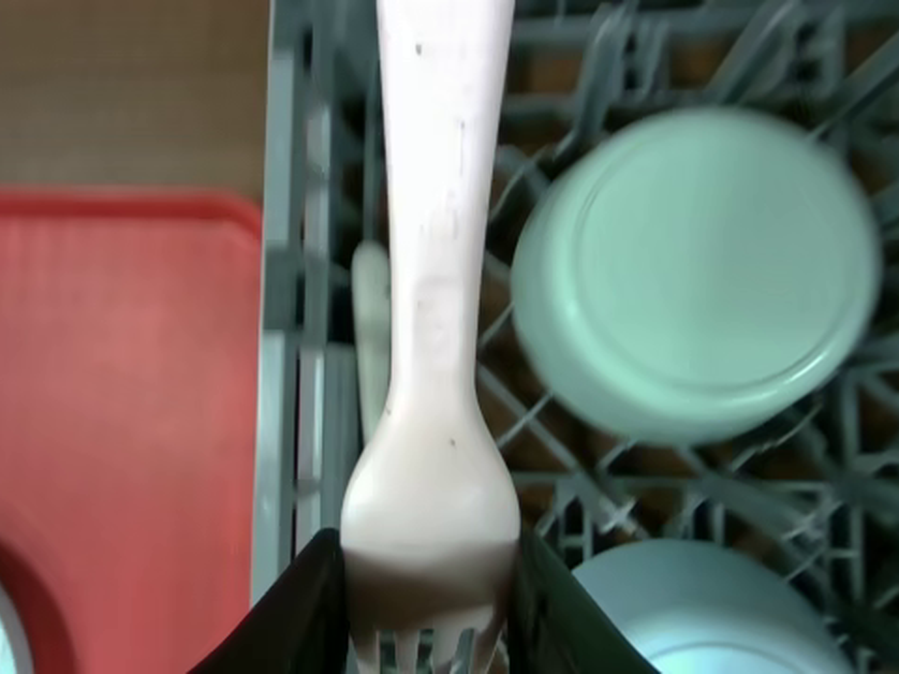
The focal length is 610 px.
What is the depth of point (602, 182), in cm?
19.2
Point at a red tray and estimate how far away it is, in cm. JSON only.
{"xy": [47, 311], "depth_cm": 32.1}
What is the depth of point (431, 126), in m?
0.08
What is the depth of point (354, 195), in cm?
27.2
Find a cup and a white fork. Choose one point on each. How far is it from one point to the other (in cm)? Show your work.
Cup: pixel (697, 264), depth ≈ 18.5 cm
White fork: pixel (429, 513), depth ≈ 8.6 cm
Offset across the image ≈ 9.5 cm
Depth offset = 18.5 − 8.6 = 9.9 cm
Total distance = √(offset across the image² + depth offset²) = √(9.5² + 9.9²) = 13.7 cm
